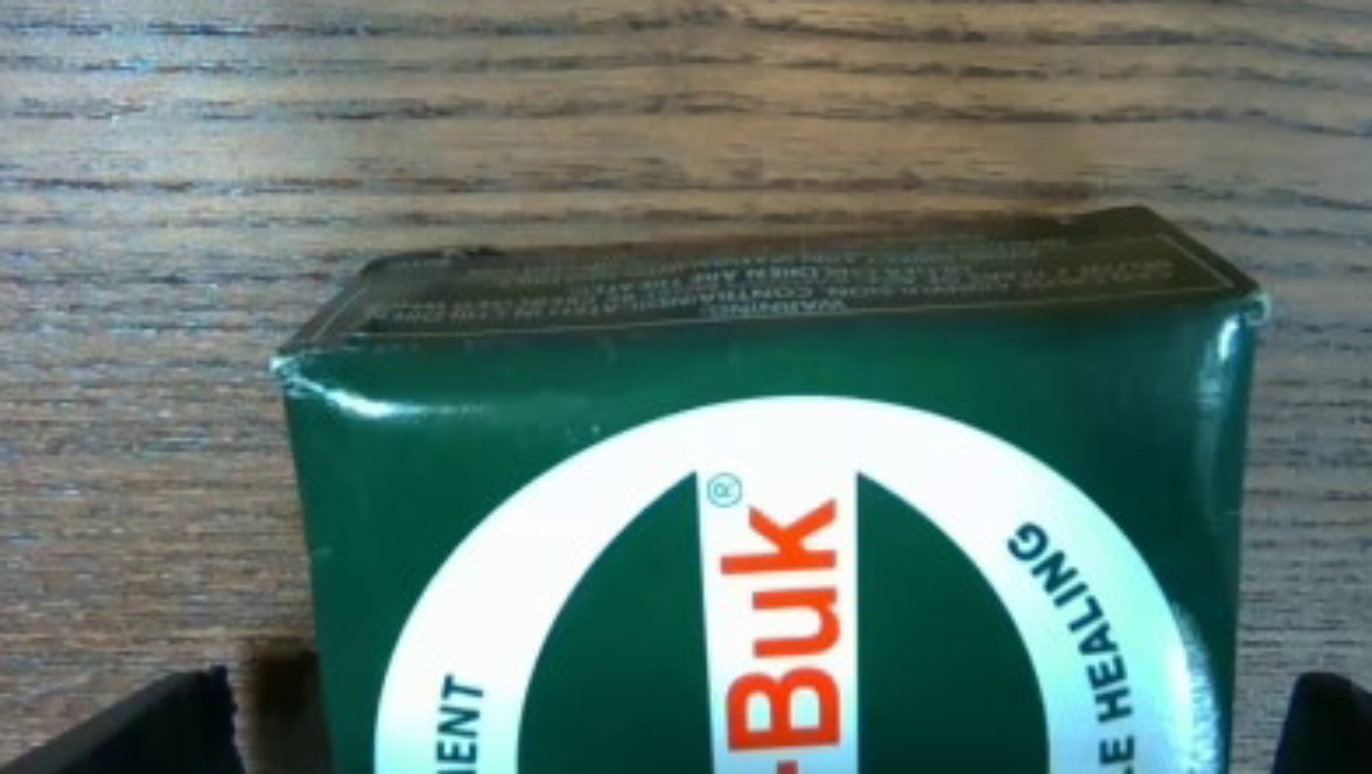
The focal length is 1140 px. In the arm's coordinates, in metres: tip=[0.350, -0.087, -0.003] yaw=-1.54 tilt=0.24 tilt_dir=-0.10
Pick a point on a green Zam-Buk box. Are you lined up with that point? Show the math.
Green Zam-Buk box: pixel (775, 502)
Where the gripper would land: (753, 730)
Offset right in the picture ≈ 0.001 m
Offset up in the picture ≈ 0.026 m
Picture right, in the arm's axes = (cos(yaw), sin(yaw)) = (cos(-1.54), sin(-1.54)) = (0.031, -1.000)
Picture up, in the arm's axes = (-sin(yaw), cos(yaw)) = (1.000, 0.031)
Move = offset right * picture right + offset up * picture up = 0.001 * (0.031, -1.000) + 0.026 * (1.000, 0.031) = (0.026, 0.000) m
Target = tip + move = (0.350, -0.087) + (0.026, 0.000) = (0.376, -0.087) m
Distance to move = sqrt(0.026^2 + 0.000^2) = 0.026 m
Lined up (within 0.02 m)? 0.026 >= 0.02, so no
